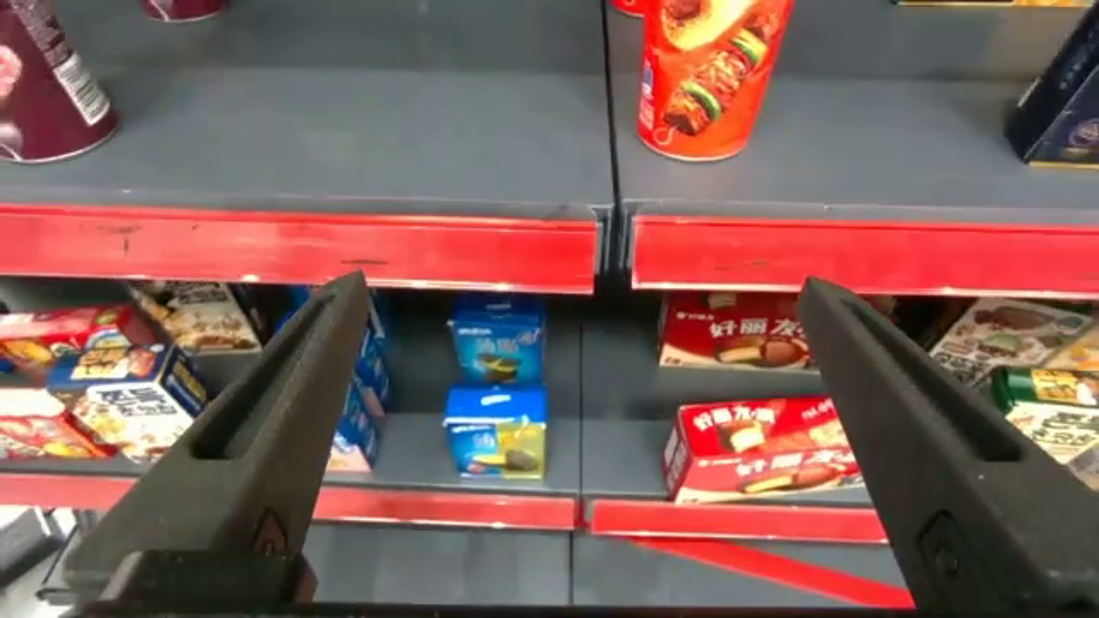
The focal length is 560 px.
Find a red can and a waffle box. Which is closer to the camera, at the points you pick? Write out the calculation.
Red can: pixel (711, 36), depth ≈ 27.2 cm
Waffle box: pixel (131, 392), depth ≈ 54.8 cm
Depths: 27.2 < 54.8
Answer: red can
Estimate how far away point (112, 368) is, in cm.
54.7
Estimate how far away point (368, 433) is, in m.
0.633
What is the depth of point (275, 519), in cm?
8.0
